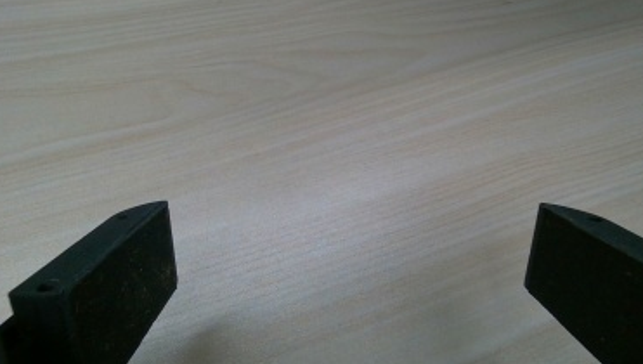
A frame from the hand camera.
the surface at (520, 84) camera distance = 25.2 centimetres.
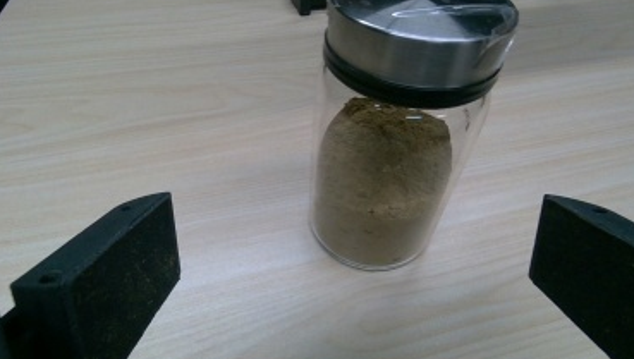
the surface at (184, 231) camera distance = 20.8 centimetres.
